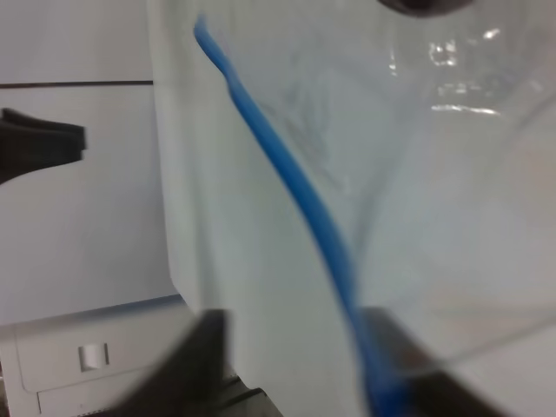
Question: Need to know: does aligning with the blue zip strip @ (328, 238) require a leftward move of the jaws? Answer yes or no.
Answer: No

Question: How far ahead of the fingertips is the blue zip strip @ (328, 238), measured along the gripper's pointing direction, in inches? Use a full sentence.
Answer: The approach depth from the fingertips to the blue zip strip @ (328, 238) is about 8.8 inches.

